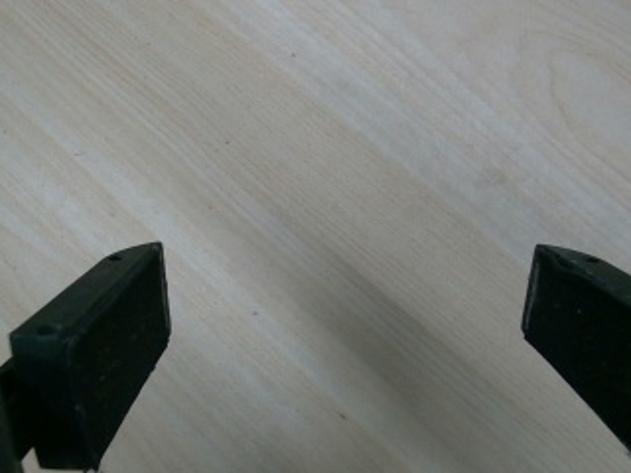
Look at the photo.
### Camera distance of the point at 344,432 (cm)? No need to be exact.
About 15 centimetres from the camera.

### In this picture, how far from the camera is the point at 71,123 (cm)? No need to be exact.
That's 17 centimetres.

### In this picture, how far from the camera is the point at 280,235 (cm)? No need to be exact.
Approximately 16 centimetres.

